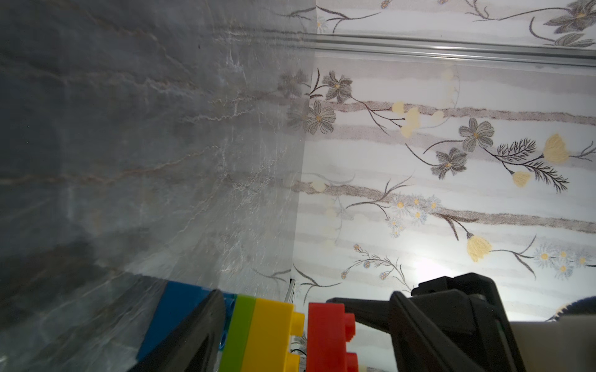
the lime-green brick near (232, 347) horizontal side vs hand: Left.
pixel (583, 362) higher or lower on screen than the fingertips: Lower.
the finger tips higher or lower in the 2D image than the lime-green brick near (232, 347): Higher.
